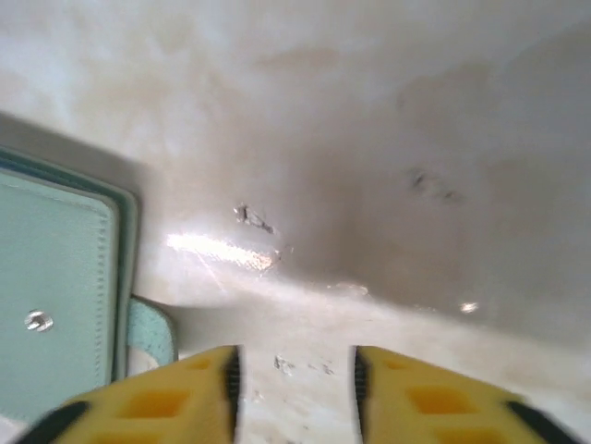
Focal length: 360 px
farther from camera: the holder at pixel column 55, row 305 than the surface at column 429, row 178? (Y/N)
Y
